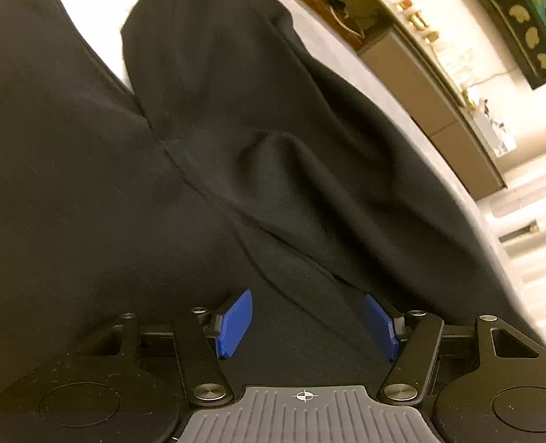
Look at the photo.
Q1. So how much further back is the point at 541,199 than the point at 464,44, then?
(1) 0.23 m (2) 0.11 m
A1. (1)

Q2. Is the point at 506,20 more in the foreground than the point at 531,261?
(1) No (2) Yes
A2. (2)

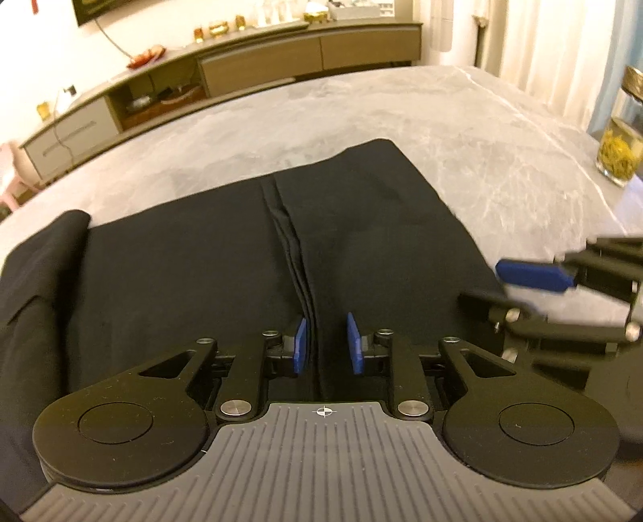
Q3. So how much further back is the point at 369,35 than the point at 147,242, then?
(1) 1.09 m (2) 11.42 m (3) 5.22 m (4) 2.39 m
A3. (1)

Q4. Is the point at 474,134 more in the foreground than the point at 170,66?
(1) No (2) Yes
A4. (2)

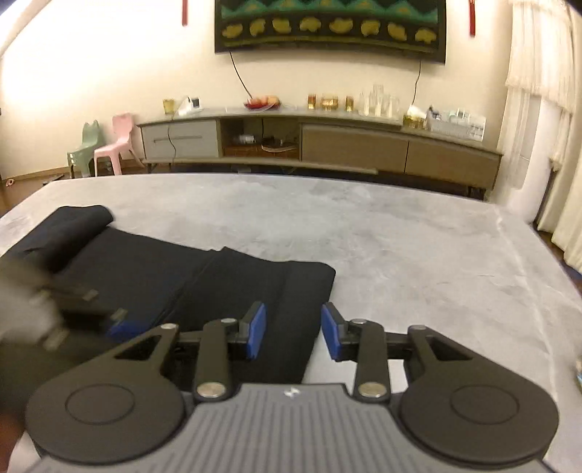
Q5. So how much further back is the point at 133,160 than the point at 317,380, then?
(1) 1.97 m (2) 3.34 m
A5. (1)

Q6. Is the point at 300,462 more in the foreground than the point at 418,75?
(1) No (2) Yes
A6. (2)

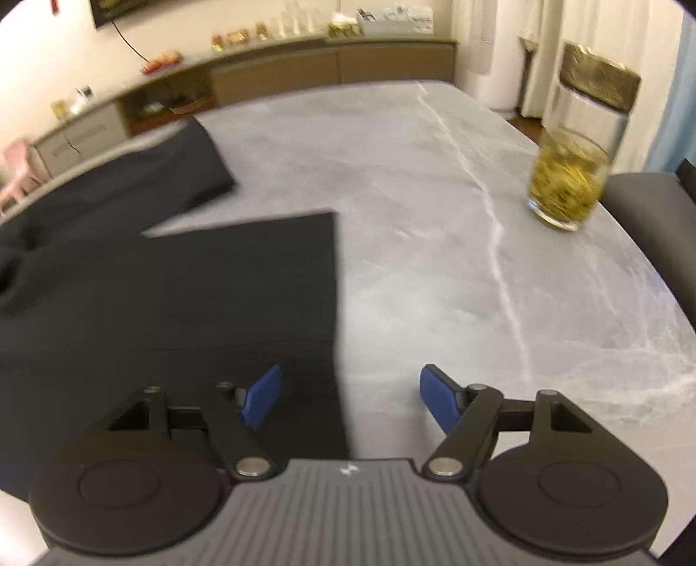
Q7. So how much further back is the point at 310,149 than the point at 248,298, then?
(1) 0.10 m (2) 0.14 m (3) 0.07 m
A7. (1)

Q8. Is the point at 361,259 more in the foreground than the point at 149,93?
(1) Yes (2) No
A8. (1)

